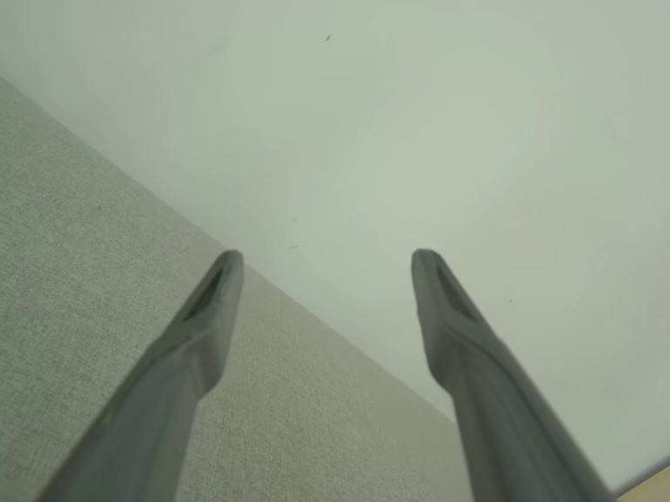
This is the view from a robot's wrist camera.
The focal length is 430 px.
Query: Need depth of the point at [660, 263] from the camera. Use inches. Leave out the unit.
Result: 32.1
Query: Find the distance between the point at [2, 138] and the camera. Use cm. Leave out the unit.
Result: 27.3
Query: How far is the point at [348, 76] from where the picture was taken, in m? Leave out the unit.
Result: 0.544
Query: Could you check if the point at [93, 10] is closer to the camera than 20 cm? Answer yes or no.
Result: No
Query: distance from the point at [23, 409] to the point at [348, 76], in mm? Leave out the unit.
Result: 497
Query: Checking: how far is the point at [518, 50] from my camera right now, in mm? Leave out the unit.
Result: 574
